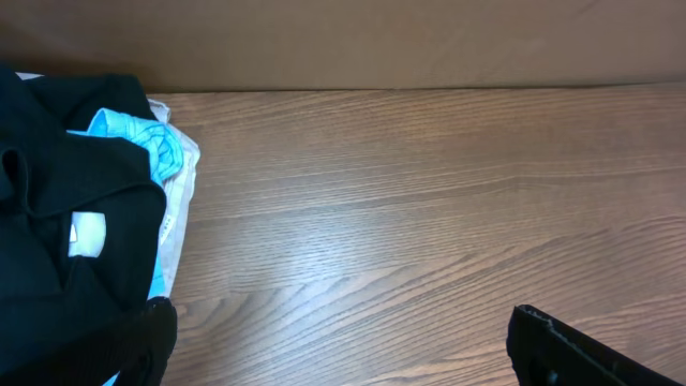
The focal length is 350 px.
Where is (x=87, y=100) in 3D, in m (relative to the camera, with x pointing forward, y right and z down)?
(0.294, -0.220, -0.080)

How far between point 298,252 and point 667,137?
2.443 feet

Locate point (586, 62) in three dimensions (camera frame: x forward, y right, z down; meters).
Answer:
(0.536, 0.377, -0.204)

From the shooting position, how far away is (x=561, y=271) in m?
0.519

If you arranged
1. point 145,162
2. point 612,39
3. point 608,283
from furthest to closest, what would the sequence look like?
1. point 608,283
2. point 612,39
3. point 145,162

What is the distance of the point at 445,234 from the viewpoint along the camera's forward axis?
1.588 ft

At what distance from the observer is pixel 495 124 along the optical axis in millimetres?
560

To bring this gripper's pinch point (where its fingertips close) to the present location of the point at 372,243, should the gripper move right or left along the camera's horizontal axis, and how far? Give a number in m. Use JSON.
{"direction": "right", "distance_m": 0.037}

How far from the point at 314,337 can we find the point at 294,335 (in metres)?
0.024

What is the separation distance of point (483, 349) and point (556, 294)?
15.0cm

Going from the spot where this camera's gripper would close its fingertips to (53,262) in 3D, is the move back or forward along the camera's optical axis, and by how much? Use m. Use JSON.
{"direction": "forward", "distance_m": 0.128}

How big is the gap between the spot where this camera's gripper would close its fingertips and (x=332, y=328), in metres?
0.340

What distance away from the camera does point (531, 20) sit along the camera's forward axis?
0.389m

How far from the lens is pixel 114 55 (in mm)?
348

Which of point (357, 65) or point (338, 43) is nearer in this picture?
point (338, 43)

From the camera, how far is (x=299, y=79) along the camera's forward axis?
0.451 m

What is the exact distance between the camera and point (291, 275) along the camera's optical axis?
41.4 cm

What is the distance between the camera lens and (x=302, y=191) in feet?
1.461

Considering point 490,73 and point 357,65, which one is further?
point 490,73

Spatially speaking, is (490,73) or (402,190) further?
(490,73)

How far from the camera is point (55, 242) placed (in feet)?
0.747

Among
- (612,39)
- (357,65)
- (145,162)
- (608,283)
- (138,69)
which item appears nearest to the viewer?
(145,162)

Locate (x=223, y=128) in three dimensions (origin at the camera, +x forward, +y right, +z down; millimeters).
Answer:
(440, -153, -83)

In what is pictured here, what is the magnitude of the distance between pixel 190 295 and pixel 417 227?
0.292 metres

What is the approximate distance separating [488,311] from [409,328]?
0.389ft

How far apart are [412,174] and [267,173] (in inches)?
7.90

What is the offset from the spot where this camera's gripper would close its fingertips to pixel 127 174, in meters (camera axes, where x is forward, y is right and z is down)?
(0.163, -0.162, -0.048)
